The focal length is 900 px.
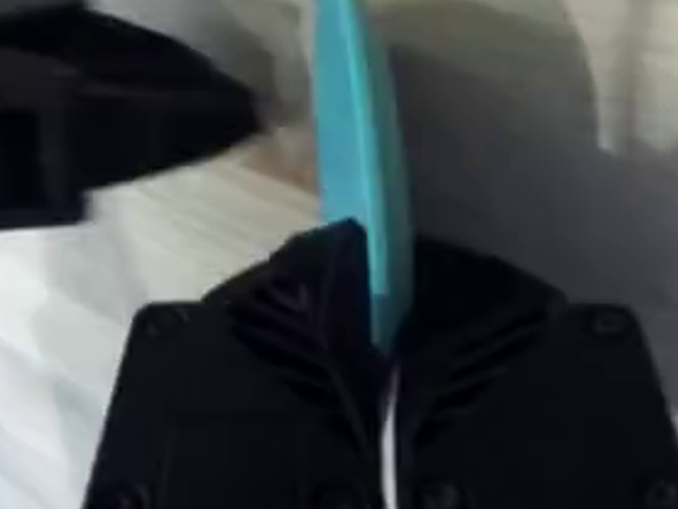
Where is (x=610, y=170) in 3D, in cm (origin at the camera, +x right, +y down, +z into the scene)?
(6.7, -2.1, 21.7)

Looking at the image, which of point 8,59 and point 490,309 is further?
point 8,59

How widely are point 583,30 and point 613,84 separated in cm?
1.5

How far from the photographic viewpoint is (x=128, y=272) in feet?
1.167

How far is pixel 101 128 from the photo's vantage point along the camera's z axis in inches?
8.58

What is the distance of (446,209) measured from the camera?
0.825 feet

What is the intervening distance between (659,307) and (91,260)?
0.232 m

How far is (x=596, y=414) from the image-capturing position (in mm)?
144

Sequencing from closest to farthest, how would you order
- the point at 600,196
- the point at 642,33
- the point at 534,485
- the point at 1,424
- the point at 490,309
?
1. the point at 534,485
2. the point at 490,309
3. the point at 642,33
4. the point at 600,196
5. the point at 1,424

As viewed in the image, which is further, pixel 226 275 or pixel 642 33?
pixel 226 275

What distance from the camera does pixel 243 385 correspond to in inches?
6.10

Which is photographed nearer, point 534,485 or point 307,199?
point 534,485

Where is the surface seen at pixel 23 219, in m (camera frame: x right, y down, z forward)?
(-0.075, -0.009, 0.215)

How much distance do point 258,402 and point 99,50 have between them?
139mm

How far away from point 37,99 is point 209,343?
0.078 meters

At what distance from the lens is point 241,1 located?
271 mm

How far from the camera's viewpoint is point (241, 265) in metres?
0.314

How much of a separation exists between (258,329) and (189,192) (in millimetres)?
159

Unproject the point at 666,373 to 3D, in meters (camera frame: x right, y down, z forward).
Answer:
(0.084, 0.030, 0.228)

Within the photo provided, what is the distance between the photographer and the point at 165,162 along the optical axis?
9.30 inches

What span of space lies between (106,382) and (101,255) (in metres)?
0.062

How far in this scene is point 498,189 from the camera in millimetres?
239

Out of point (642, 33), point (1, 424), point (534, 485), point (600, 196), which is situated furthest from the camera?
point (1, 424)
